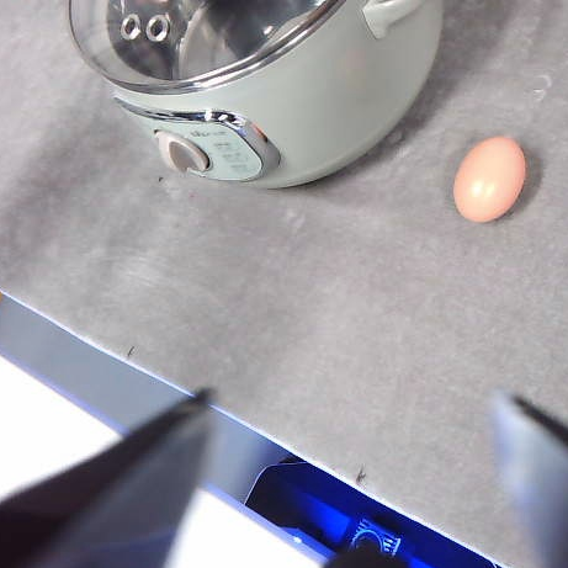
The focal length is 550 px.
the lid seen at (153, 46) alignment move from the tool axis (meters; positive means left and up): +0.151, +0.094
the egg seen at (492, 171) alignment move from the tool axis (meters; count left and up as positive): -0.088, +0.016
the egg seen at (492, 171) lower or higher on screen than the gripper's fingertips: higher
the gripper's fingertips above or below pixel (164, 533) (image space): above
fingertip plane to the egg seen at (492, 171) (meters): 0.247
